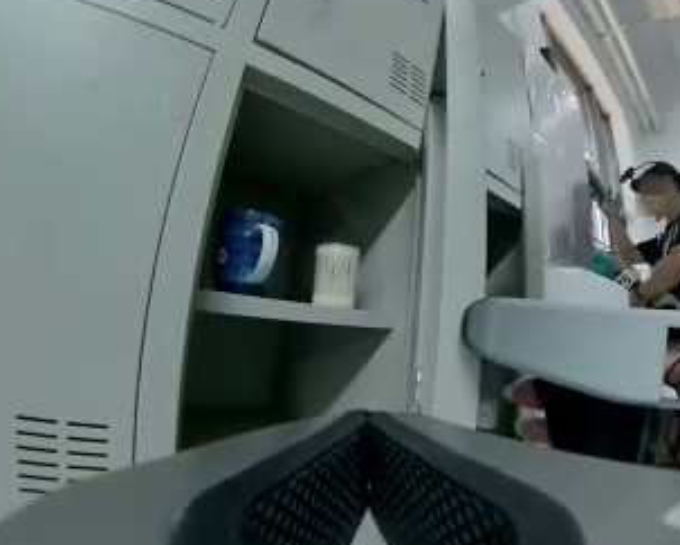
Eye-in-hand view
Give a pixel on the blue mug, and its distance along the optical axis in centimetres.
(247, 250), 35 cm
